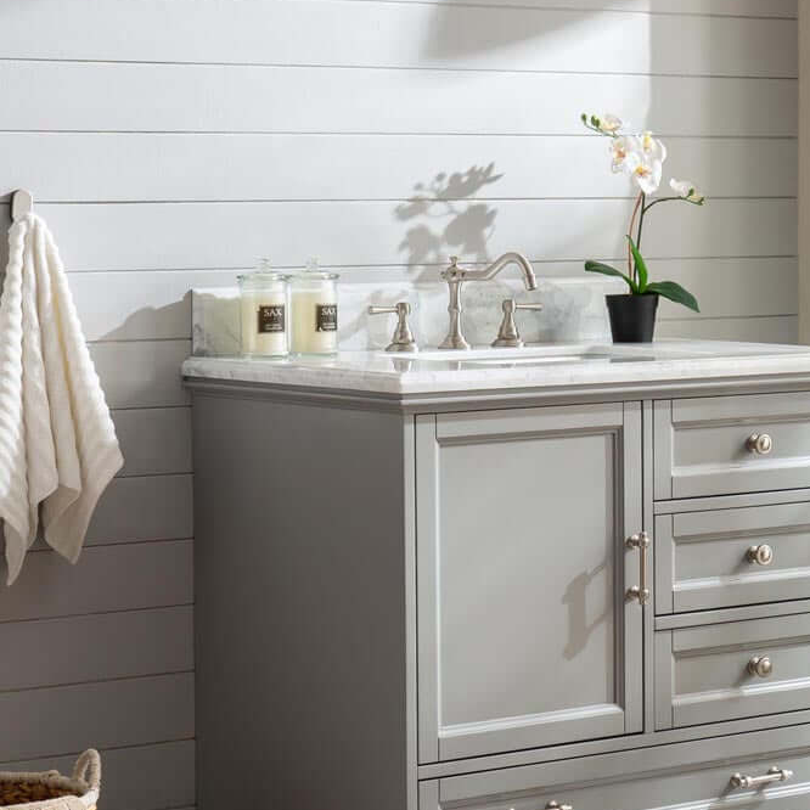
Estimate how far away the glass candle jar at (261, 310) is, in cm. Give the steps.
Edge pixels: (262, 263), (266, 358)
Actual span: about 14.6 cm
Apparent span = sqrt((266 - 262)^2 + (358 - 263)^2) = 95 px
Focal length: about 2160 px
Distance = focal length * actual span / apparent span = 2160 * 14.6 / 95 = 332.0 cm
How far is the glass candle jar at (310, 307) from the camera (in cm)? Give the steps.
Edge pixels: (311, 268), (314, 355)
Actual span: about 13.7 cm
Apparent span = sqrt((314 - 311)^2 + (355 - 268)^2) = 87 px
Distance = focal length * actual span / apparent span = 2160 * 13.7 / 87 = 340.1 cm
